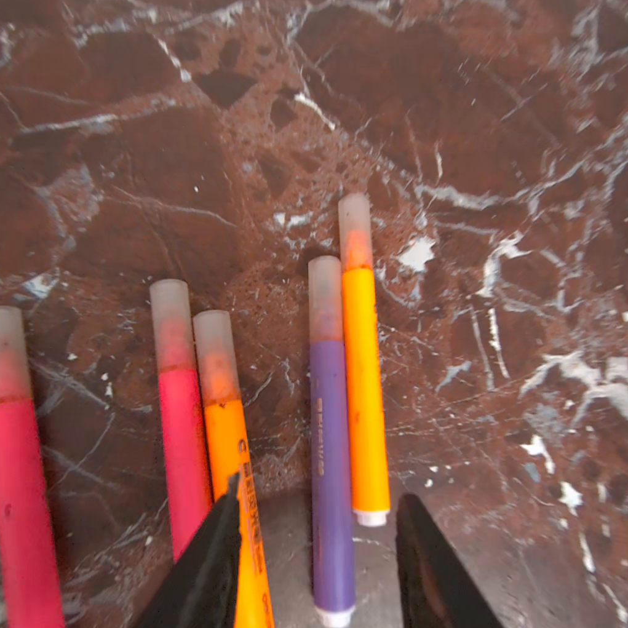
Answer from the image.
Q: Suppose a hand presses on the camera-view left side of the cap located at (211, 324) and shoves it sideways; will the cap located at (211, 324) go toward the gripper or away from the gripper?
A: Toward the gripper.
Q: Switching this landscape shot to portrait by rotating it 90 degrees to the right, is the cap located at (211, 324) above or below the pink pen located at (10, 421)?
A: Below.
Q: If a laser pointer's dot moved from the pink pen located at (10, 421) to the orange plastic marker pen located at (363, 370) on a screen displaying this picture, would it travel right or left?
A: Right.
